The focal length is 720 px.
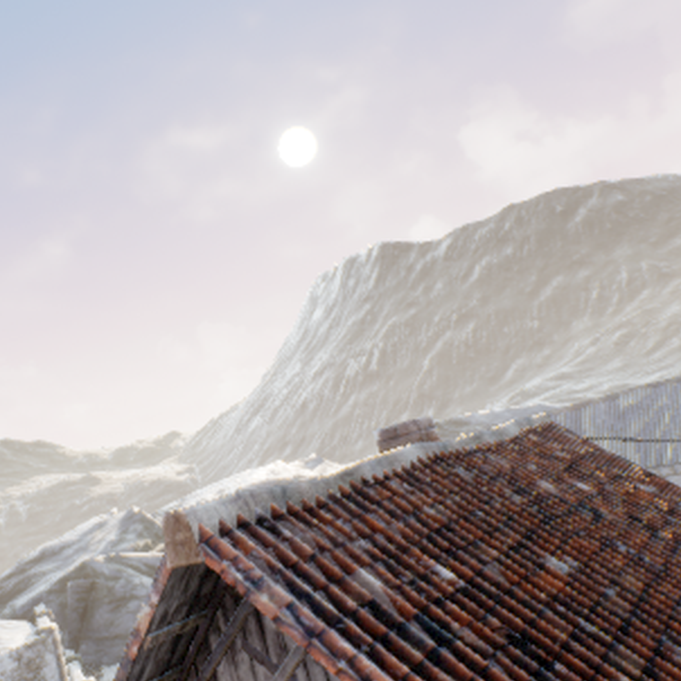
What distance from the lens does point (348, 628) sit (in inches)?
154

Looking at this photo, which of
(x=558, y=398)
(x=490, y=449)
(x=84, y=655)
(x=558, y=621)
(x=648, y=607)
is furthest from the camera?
(x=558, y=398)

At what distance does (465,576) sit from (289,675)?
140 cm

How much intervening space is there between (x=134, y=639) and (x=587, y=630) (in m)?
3.01

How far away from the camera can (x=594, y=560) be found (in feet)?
21.1

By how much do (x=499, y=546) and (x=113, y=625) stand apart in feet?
100

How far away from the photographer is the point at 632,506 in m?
8.62

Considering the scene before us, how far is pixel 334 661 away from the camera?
3674 mm

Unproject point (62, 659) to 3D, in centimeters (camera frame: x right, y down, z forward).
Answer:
(-952, 1100, 2283)

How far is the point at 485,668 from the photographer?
13.6 ft

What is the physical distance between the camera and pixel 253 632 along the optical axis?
4733 millimetres

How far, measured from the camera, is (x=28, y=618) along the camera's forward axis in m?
34.0

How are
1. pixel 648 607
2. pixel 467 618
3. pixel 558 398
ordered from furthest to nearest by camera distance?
pixel 558 398, pixel 648 607, pixel 467 618

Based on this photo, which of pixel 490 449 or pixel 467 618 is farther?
pixel 490 449

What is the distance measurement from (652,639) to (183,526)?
3.48m

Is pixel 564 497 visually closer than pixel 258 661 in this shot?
No

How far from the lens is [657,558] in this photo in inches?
281

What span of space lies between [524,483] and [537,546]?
144 cm

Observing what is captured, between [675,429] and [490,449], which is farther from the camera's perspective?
[675,429]

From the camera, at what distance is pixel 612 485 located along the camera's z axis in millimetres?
8937

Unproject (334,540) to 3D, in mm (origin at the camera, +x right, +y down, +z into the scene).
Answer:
(-77, 1338, 4799)

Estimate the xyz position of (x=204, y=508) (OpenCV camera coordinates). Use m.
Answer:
(-0.85, 1.04, 4.28)

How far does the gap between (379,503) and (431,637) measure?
150 centimetres
